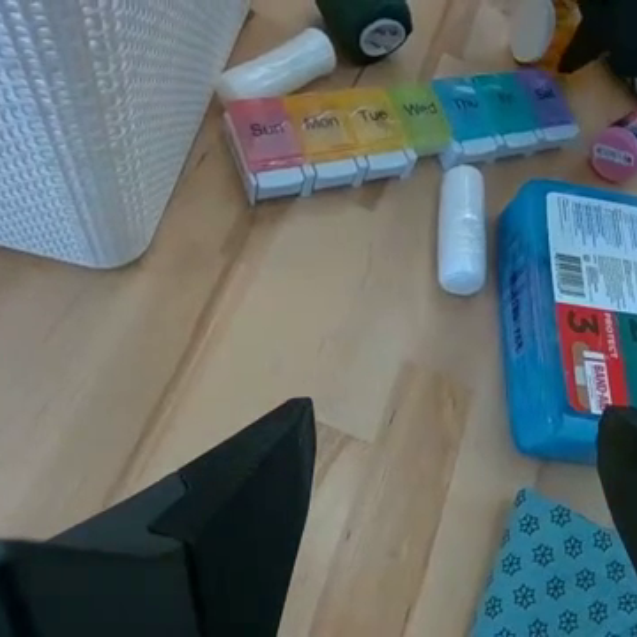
To get the white tube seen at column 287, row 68 over to the blue first-aid box seen at column 621, row 326, would it have to go right or left in the image?
[A] left [B] right
Answer: [B] right
The white bottle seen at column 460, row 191 is where the white tube has to end up. Which way does it move, left or right?
[A] left [B] right
Answer: [B] right
Does the gripper undershoot the white bottle with its fingertips when it advances 60 cm in its pointing direction?
[A] No [B] Yes
Answer: [A] No
Up or down in the image: which way must the white bottle move to reach the blue first-aid box seen at column 621, row 326?
[A] down [B] up
Answer: [A] down
To get the white tube to the white bottle, which way does it have to go in the frame: down or up?
[A] up [B] down
Answer: [B] down
